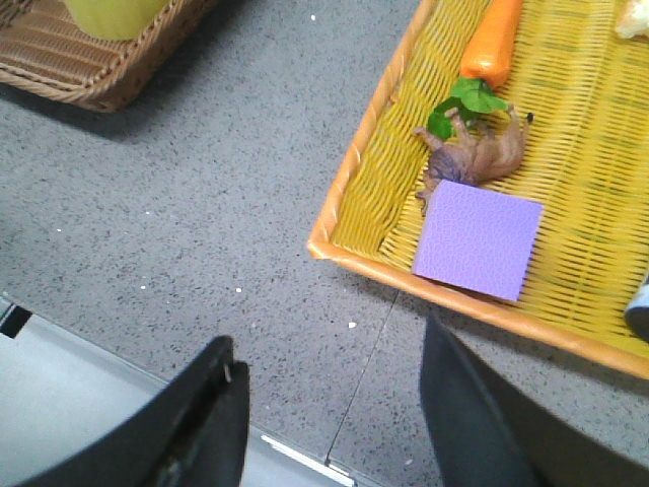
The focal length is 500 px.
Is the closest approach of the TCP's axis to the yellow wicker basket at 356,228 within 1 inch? no
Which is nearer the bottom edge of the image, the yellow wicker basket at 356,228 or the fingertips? the fingertips
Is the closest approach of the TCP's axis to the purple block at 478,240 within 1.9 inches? no
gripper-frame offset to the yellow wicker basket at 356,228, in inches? right: 0.8 inches / down: 1.8 inches / forward: 8.8 inches
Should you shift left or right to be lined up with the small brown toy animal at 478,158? right
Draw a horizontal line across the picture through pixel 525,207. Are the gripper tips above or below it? below
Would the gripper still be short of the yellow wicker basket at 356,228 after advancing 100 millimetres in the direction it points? yes
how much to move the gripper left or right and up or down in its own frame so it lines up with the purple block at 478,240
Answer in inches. right: 3.5 inches / down: 1.5 inches
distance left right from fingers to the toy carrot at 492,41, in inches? right: 5.3 inches
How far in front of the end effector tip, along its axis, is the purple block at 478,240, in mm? 178 millimetres
